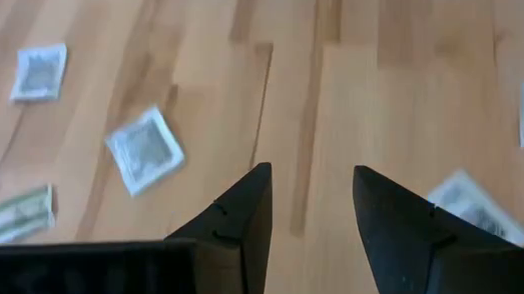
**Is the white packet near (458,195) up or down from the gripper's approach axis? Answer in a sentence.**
In the end effector's frame, the vertical direction toward the white packet near (458,195) is down.

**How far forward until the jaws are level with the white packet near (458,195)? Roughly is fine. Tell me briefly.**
Around 9 centimeters forward.

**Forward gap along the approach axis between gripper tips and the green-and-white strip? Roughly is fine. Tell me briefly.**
Roughly 12 centimeters.

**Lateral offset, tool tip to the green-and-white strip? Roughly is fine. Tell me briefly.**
22 centimeters to the left.

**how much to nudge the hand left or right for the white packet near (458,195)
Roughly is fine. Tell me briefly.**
For the white packet near (458,195): 10 centimeters to the right.

